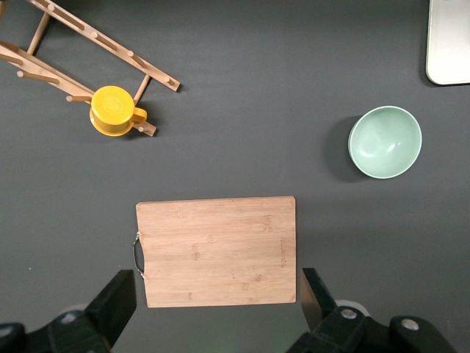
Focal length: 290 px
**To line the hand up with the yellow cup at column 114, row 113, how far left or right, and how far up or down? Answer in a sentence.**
Shift 19.4 cm to the left and 14.4 cm up.

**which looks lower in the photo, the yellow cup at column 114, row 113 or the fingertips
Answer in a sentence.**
The fingertips are lower in the photo.

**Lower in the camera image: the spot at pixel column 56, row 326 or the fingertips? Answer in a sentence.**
In the camera image, the spot at pixel column 56, row 326 appears lower than the fingertips.

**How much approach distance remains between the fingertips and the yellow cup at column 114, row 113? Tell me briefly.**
Around 32.0 cm forward.

